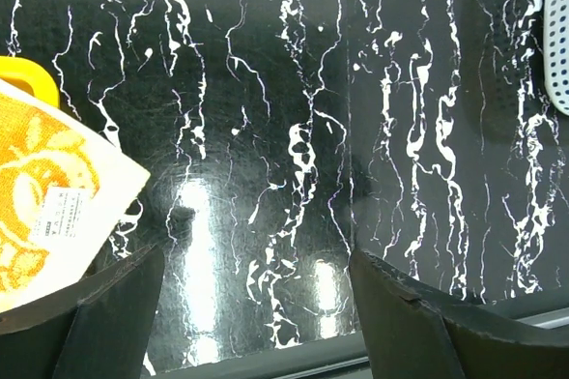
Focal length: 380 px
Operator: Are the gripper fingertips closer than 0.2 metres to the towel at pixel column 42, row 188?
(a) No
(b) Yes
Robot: b
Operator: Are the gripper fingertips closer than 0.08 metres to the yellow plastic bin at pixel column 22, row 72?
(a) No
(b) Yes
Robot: a
